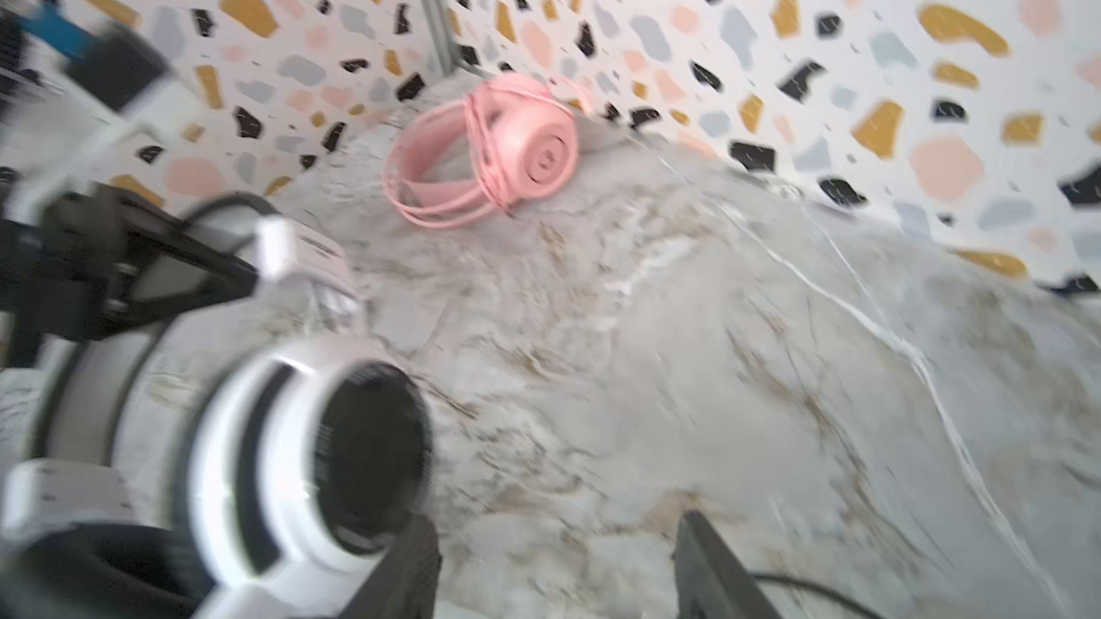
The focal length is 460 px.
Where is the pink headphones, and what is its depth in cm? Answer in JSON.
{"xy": [519, 127], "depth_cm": 47.0}
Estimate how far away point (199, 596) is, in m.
0.152
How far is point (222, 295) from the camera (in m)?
0.285
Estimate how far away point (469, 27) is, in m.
0.733
